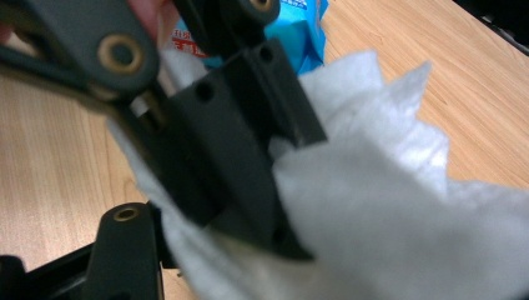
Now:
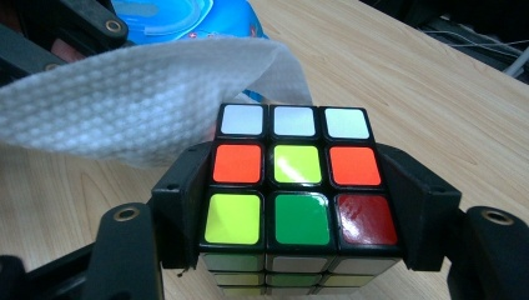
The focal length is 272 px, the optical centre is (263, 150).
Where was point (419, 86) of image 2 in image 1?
[482, 89]
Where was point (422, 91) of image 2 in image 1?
[484, 95]
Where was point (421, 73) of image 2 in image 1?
[484, 74]
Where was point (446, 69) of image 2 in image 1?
[512, 75]
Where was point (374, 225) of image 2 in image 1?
out of view
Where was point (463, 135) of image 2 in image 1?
[525, 153]
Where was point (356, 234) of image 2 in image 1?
out of view
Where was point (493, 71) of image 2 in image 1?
out of view
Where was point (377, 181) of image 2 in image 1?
out of view
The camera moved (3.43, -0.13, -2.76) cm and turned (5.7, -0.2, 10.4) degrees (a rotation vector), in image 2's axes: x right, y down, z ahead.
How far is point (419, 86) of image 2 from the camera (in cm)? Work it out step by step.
Match in image 1: (482, 89)
Lens distortion: small
With the camera's turn undone = (482, 89) rotated by (-5.7, 0.2, -10.4) degrees = (466, 79)
Parallax in x = 466 − 419 = 47 px
Pixels from centre = 466 − 263 = 203 px
Depth = (focal length × move right − pixels from centre × move ahead) / parallax = (272 × 3.43 − 203 × (-2.76)) / 47 = (932.96 − (-560.28)) / 47 = 1493.24 / 47 = 31.8 cm
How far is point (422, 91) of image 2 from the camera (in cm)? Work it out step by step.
Match in image 1: (484, 95)
Lens distortion: small
With the camera's turn undone = (484, 95) rotated by (-5.7, 0.2, -10.4) degrees = (470, 84)
Parallax in x = 470 − 422 = 48 px
Pixels from centre = 470 − 263 = 207 px
Depth = (focal length × move right − pixels from centre × move ahead) / parallax = (272 × 3.43 − 207 × (-2.76)) / 48 = (932.96 − (-571.32)) / 48 = 1504.28 / 48 = 31.3 cm
